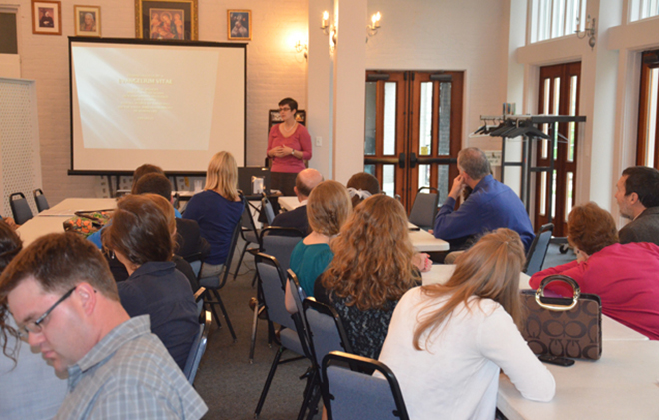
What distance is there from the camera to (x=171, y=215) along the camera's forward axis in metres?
2.65

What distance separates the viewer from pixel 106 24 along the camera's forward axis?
26.5ft

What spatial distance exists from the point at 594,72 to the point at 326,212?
17.2ft

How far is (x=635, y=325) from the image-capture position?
2258 millimetres

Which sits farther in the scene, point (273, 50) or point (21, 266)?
point (273, 50)

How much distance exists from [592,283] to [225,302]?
3.32 metres

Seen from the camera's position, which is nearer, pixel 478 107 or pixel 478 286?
pixel 478 286

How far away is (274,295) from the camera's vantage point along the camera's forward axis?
2.84 m

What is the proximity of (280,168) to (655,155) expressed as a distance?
166 inches

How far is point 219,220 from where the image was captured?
4102 mm

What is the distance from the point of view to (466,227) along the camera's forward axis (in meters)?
3.98

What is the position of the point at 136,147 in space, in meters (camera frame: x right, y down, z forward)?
(-2.66, -0.86, 8.07)

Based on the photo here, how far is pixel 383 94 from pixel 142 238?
23.1ft

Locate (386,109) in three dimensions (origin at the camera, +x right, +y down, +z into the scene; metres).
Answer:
(0.86, -1.50, 8.77)

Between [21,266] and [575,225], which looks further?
[575,225]

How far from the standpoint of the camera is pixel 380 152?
8.83 m

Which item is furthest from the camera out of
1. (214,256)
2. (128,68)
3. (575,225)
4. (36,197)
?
(128,68)

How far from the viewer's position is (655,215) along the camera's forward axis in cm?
315

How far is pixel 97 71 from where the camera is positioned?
7855 mm

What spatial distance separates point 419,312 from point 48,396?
109 centimetres

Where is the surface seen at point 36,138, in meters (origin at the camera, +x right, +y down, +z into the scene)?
(-3.53, -0.86, 7.06)

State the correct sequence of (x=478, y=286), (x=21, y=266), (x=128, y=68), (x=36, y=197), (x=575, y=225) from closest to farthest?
(x=21, y=266)
(x=478, y=286)
(x=575, y=225)
(x=36, y=197)
(x=128, y=68)

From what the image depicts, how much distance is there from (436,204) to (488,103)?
12.5 ft
